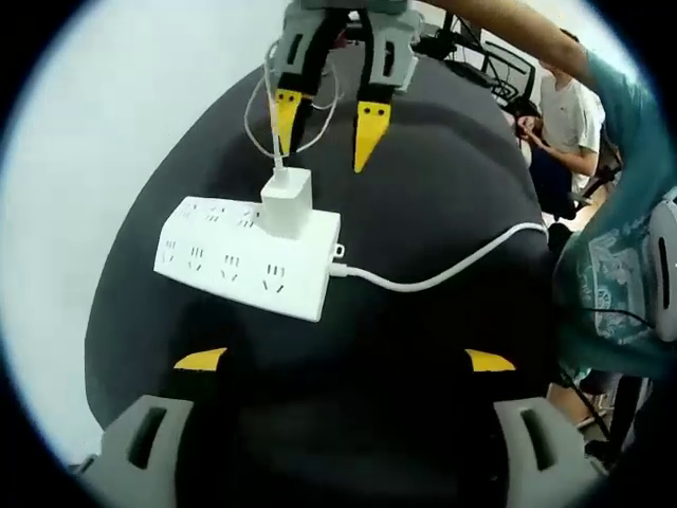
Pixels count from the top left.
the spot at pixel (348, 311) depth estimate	20.3 cm
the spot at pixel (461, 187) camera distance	26.1 cm
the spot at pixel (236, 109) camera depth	35.0 cm
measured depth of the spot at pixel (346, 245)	23.0 cm
